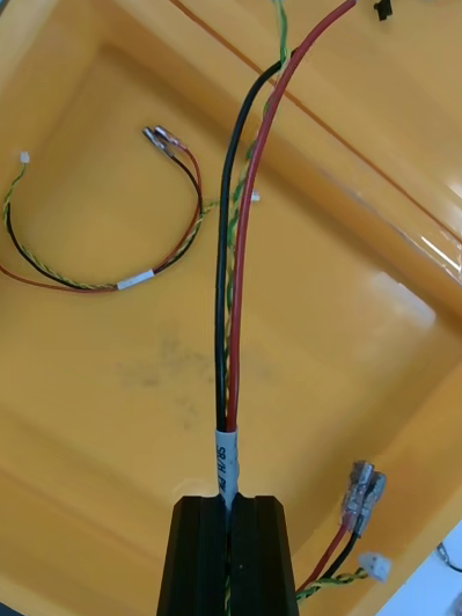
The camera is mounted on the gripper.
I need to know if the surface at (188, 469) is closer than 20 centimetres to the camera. no
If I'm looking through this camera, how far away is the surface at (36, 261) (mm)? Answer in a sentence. Looking through the camera, the surface at (36, 261) is about 276 millimetres away.
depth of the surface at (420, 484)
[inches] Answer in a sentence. In camera coordinates, the surface at (420, 484) has a depth of 11.3 inches.
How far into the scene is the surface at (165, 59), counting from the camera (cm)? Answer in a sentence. From where the picture was taken, the surface at (165, 59) is about 21.6 centimetres away.
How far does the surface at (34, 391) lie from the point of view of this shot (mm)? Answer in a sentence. In this image, the depth of the surface at (34, 391) is roughly 298 millimetres.
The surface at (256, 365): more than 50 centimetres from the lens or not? no
